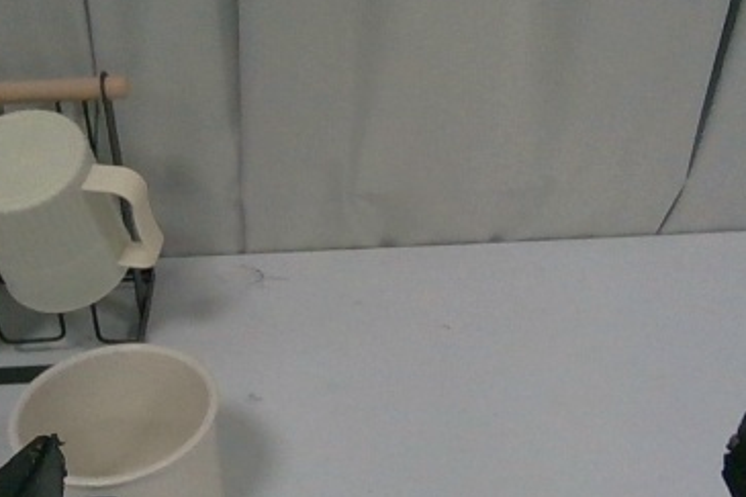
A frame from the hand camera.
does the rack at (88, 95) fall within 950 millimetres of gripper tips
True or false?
True.
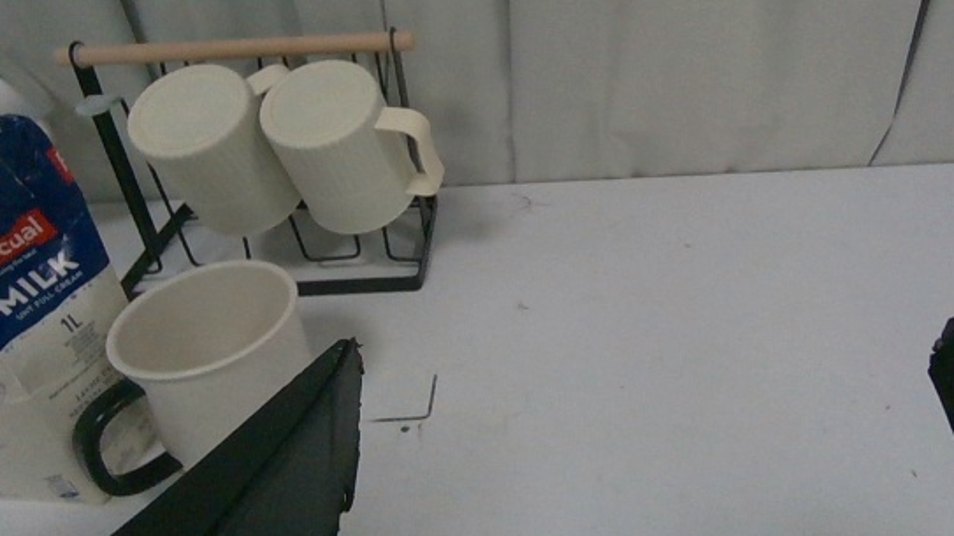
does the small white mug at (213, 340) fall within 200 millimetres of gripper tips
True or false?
False.
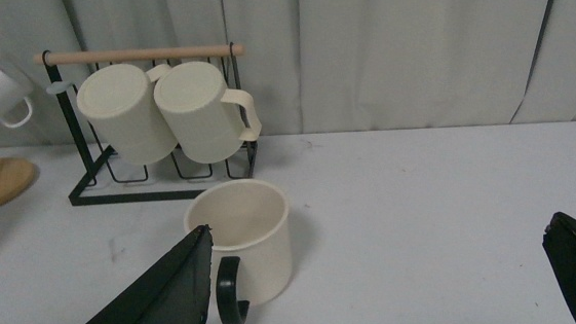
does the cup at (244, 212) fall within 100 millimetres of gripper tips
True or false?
False.
